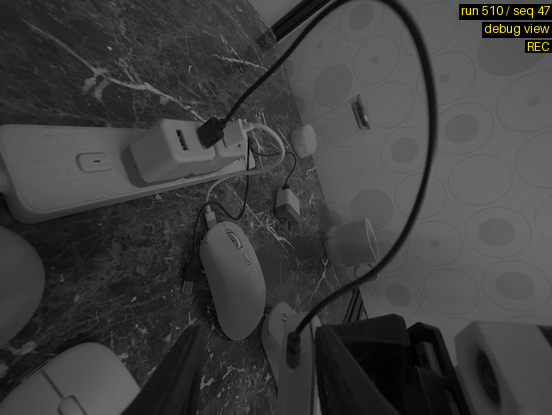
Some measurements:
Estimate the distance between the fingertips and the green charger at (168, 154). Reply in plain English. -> The green charger at (168, 154) lies roughly 4.0 inches from the fingertips.
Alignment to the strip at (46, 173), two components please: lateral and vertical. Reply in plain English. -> For the TCP to aim directly at the strip at (46, 173), the required in-plane correction is 4.3 inches left and 1.9 inches up.
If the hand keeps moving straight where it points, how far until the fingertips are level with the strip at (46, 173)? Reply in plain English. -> To be level with the strip at (46, 173), the gripper must still advance 2.0 inches.
